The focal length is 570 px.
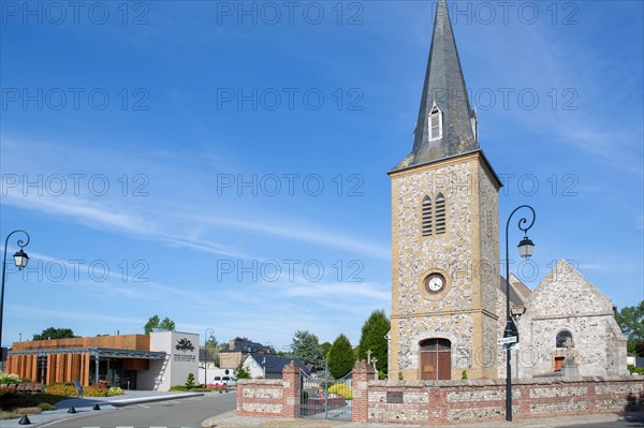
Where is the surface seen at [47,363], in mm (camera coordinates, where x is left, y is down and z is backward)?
(22696, 12347, -47531)

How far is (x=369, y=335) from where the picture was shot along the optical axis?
6103 cm

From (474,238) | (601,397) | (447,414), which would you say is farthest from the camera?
(474,238)

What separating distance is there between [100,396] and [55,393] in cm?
294

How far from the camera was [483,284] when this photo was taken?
92.8ft

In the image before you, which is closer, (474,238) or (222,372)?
(474,238)

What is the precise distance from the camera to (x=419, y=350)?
94.8 ft

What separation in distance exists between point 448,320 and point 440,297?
3.96 ft

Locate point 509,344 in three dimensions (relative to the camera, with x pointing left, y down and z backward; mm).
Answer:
(-6217, 4346, -19062)

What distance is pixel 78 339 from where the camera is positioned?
161ft

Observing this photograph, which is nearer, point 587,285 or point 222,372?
point 587,285

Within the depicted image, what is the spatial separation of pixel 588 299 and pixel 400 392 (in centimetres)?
1783

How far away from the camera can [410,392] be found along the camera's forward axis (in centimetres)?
1875

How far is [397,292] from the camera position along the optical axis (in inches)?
1198

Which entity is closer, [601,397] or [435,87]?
[601,397]

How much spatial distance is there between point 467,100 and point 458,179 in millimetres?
5740

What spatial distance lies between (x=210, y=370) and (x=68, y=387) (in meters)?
30.2

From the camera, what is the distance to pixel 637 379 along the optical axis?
23750 mm

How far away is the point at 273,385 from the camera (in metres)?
21.8

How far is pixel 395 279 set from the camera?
30.6 meters

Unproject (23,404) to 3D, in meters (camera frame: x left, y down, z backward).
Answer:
(12.82, 8.19, -24.62)

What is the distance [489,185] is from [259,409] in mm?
17902

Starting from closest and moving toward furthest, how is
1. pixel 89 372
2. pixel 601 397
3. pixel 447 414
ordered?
1. pixel 447 414
2. pixel 601 397
3. pixel 89 372
